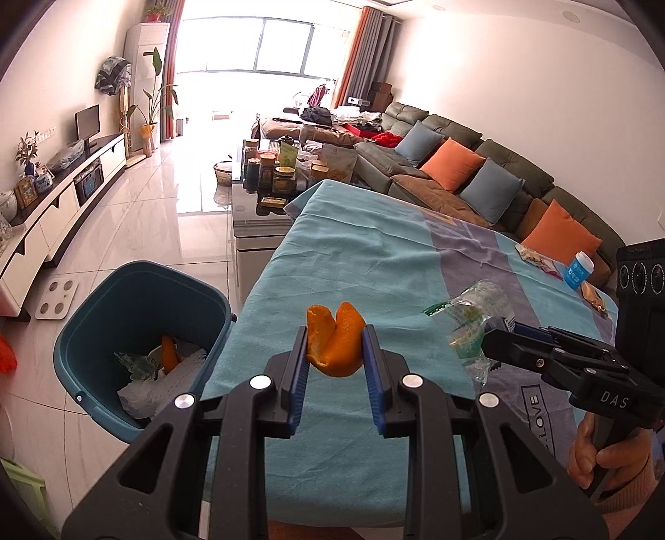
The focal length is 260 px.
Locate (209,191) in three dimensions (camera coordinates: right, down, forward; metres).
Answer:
(-0.994, -0.608, 1.782)

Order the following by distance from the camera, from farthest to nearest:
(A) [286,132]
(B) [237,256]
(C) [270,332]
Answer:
(A) [286,132] > (B) [237,256] > (C) [270,332]

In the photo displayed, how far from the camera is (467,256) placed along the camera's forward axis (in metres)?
0.344

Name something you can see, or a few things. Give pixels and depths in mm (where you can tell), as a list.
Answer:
- cloth-covered table (374, 258): 286 mm
- blue trash bin (104, 303)
- scale (57, 299)
- small blue-and-white container (579, 270)
- snack wrapper (536, 258): 404 mm

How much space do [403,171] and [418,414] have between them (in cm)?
194.9

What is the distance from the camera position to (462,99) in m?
1.921

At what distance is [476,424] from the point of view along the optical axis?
5.8cm

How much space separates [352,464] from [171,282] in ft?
0.916

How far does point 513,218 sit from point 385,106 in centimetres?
253.0

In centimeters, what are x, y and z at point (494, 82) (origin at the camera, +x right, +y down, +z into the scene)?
(144.9, -170.2, 151.2)

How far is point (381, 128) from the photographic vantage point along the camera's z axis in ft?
8.438

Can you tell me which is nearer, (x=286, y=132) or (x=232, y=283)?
(x=232, y=283)

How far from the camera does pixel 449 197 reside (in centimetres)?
157.8

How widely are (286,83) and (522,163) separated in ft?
14.038

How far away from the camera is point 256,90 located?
12.169 ft

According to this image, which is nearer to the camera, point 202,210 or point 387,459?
point 387,459

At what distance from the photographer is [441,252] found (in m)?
0.328

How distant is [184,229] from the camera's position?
54.48 inches
